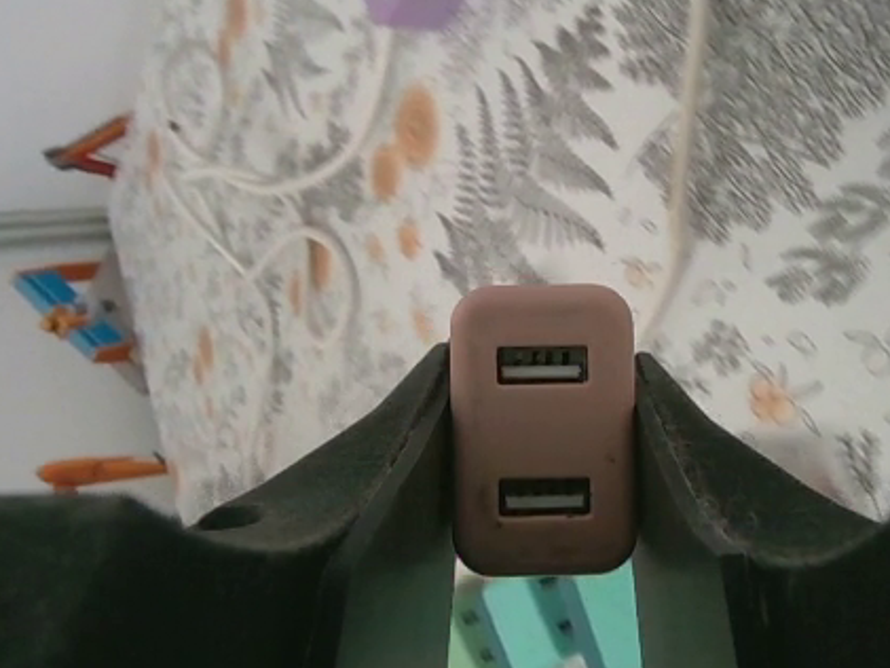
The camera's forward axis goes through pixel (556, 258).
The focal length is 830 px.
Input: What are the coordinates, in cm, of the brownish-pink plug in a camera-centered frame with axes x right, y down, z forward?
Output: (-0.2, 3.0, 11.2)
